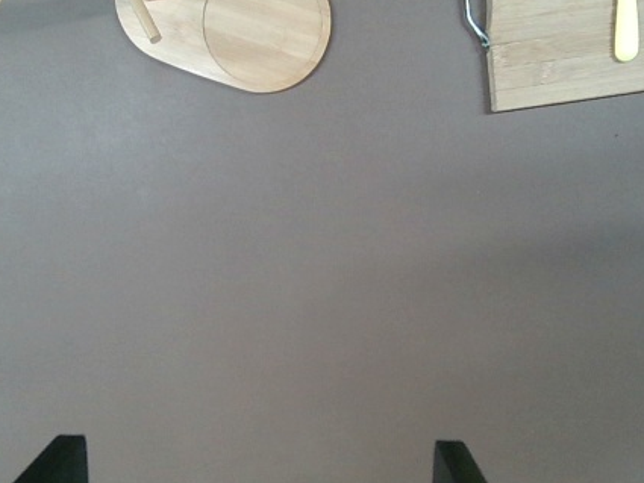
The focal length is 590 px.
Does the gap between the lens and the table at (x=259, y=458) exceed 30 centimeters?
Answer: yep
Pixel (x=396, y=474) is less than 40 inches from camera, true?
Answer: yep
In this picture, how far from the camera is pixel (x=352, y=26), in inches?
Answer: That's 23.6 inches.
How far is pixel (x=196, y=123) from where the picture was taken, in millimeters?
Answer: It's about 610 millimeters away.
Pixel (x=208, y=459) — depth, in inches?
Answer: 26.4 inches.
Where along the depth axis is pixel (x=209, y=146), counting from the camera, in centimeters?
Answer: 61.4 centimeters or so.
